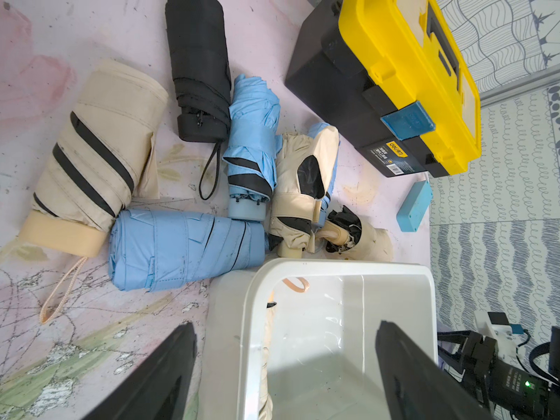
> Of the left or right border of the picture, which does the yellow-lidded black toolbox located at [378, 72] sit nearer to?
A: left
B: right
B
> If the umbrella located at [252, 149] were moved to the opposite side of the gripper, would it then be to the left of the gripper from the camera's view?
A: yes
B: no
B
